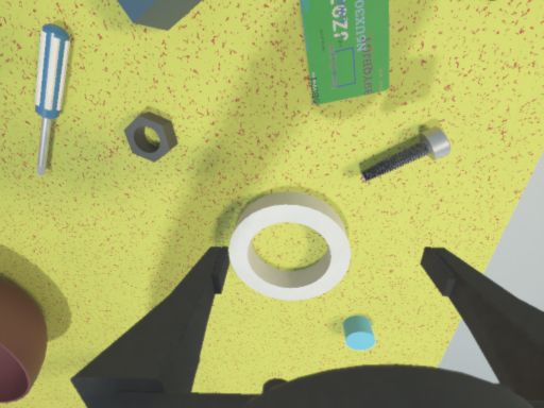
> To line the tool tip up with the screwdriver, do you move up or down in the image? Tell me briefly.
Nudge it up.
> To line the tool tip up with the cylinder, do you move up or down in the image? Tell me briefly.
Nudge it down.
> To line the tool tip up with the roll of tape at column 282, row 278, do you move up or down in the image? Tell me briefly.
Nudge it down.
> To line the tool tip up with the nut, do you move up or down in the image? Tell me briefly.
Nudge it up.
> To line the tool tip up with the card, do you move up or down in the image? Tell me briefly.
Nudge it up.
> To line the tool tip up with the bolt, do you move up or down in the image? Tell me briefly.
Nudge it up.
